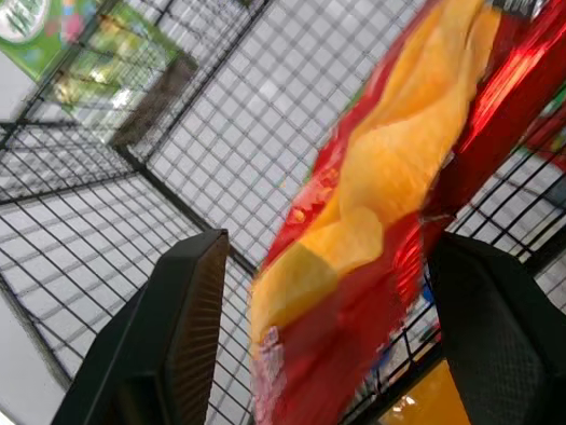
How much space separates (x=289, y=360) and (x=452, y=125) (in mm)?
55

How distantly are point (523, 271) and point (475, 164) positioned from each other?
2.1 centimetres

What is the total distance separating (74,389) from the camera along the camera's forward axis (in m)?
0.06

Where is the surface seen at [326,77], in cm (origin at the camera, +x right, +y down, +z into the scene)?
(3.5, -11.0, 34.4)

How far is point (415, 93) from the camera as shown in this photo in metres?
0.08

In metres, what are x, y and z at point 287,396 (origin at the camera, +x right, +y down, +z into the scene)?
(0.001, 0.037, 0.086)

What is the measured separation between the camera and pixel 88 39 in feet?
0.52

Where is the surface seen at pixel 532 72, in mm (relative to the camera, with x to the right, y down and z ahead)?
(43, -24, 72)

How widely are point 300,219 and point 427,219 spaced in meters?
0.03

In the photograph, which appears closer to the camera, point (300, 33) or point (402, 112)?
point (402, 112)

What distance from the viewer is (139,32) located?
0.750ft

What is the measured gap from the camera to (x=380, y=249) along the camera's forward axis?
8.0 cm

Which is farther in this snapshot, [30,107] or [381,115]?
[30,107]

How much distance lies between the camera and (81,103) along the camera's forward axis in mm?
237

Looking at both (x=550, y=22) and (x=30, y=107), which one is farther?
(x=30, y=107)

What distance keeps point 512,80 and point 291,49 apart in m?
0.29

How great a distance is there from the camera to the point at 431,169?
0.251 feet

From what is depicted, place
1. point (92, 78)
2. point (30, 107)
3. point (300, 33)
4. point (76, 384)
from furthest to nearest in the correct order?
1. point (300, 33)
2. point (92, 78)
3. point (30, 107)
4. point (76, 384)

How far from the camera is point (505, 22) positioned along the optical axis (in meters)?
0.07

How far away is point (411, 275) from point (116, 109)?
20.8 cm

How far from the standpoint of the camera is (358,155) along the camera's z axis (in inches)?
3.39

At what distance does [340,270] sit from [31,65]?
23.0 cm

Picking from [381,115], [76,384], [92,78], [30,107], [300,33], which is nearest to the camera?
[76,384]
